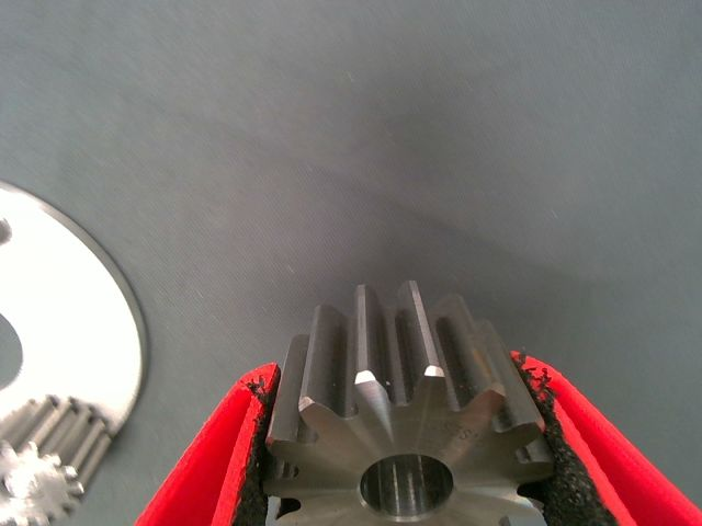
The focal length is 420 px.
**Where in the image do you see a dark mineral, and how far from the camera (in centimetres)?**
Not in view

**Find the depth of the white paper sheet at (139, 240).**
White paper sheet not found

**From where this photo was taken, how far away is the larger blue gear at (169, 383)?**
Not found

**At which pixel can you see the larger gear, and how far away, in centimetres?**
(404, 433), 6.8 centimeters

